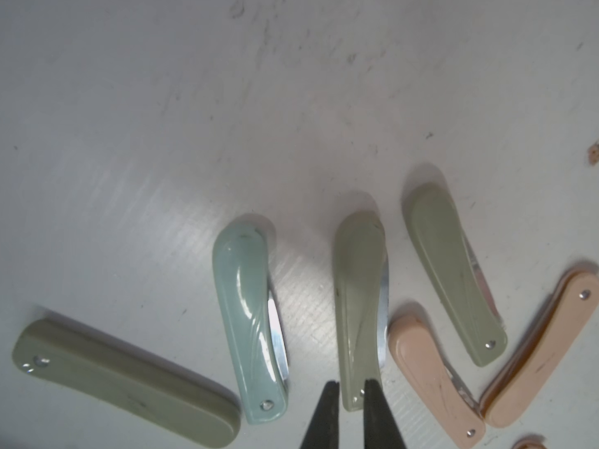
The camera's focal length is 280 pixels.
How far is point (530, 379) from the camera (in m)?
0.156
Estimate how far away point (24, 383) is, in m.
0.125
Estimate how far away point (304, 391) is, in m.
0.148
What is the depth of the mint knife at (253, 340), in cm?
13.5
